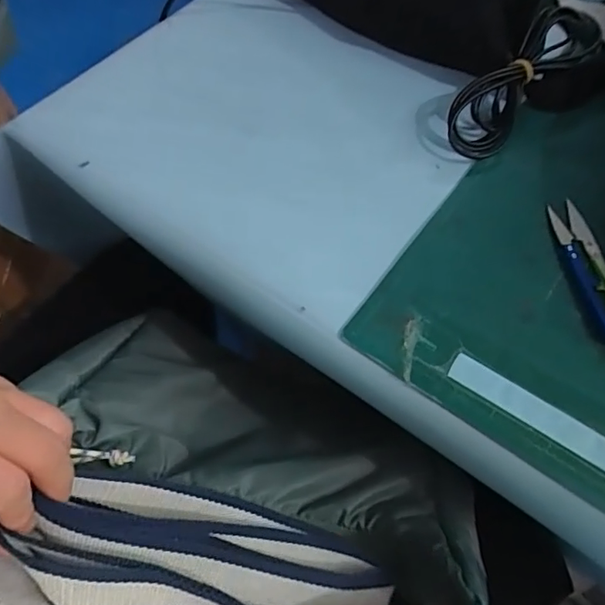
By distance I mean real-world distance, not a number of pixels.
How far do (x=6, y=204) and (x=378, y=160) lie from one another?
0.374 meters

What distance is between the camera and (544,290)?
34.9cm

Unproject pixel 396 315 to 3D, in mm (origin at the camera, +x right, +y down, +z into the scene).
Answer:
(62, 8, 337)

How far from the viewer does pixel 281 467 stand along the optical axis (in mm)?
388

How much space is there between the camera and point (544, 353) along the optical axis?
32.8cm

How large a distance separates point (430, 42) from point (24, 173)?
385mm

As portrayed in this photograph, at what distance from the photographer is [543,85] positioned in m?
0.433

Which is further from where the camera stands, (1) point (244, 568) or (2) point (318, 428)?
(2) point (318, 428)

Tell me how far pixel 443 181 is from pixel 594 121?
15.1cm

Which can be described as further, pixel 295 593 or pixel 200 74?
pixel 200 74

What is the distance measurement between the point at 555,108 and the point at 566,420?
284 mm

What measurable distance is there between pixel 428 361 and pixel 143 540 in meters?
0.192

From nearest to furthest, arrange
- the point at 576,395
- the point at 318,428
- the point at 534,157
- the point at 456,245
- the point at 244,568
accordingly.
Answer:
the point at 244,568 < the point at 576,395 < the point at 456,245 < the point at 534,157 < the point at 318,428

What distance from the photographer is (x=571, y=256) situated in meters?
0.360

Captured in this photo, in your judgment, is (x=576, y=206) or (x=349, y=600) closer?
(x=349, y=600)

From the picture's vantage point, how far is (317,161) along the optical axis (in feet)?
1.344

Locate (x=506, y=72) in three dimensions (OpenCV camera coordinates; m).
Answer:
(0.160, -0.180, 0.402)

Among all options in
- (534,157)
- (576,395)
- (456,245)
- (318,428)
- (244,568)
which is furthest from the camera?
(318,428)

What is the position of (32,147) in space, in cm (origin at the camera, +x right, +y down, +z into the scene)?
(-22.3, -12.7, 42.8)

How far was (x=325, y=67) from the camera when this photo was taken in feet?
1.493

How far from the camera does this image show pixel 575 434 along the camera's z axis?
11.67 inches

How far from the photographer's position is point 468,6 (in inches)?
16.70

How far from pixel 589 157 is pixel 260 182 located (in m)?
0.265
